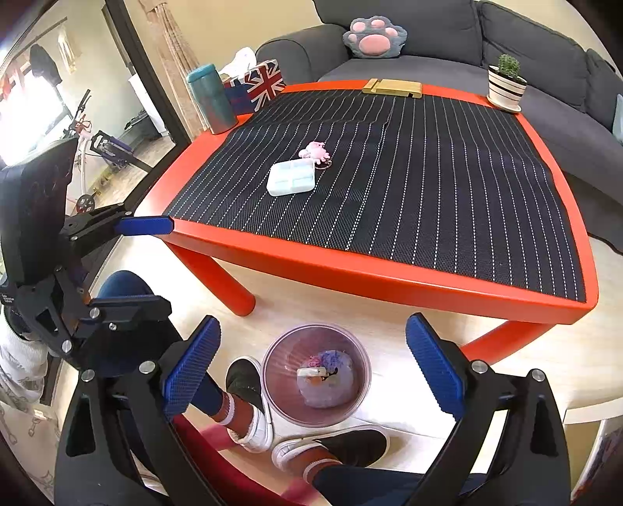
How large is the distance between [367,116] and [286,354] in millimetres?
506

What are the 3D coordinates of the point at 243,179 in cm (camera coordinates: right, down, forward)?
(-9.8, -10.4, 32.2)

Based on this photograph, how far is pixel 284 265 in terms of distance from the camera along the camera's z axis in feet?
0.790

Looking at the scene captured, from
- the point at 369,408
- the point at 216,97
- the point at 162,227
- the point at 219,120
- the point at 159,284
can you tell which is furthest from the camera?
the point at 159,284

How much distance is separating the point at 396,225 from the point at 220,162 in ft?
1.005

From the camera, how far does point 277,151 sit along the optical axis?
0.345 m

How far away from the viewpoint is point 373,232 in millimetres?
222

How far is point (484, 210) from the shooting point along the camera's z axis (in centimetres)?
20.8

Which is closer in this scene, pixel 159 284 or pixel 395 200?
pixel 395 200

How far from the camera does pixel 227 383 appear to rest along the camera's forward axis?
57.5cm

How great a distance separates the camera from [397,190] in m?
0.248

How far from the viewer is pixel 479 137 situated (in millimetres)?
278

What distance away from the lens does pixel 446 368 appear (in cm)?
7.0

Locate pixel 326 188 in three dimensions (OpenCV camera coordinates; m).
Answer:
(0.018, -0.074, 0.270)

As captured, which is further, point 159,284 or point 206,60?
point 206,60

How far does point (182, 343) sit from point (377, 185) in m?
0.244

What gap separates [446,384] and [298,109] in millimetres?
499

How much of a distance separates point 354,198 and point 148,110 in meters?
2.580

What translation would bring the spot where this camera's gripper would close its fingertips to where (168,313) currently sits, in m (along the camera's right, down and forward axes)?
(-0.085, -0.001, -0.010)

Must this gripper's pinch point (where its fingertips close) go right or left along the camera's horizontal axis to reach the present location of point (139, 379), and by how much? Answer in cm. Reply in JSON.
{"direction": "left", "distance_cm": 6.1}

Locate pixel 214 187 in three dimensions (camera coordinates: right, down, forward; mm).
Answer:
(-145, -97, 330)

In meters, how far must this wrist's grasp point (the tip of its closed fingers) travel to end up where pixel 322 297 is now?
0.591

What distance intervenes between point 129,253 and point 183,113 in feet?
3.162

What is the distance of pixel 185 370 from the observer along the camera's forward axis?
73 mm

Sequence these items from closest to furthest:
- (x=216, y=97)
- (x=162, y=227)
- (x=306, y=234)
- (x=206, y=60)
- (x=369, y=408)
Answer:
(x=162, y=227), (x=306, y=234), (x=216, y=97), (x=369, y=408), (x=206, y=60)

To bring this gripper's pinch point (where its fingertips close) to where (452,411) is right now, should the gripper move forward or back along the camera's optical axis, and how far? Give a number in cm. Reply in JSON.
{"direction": "back", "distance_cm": 7.0}
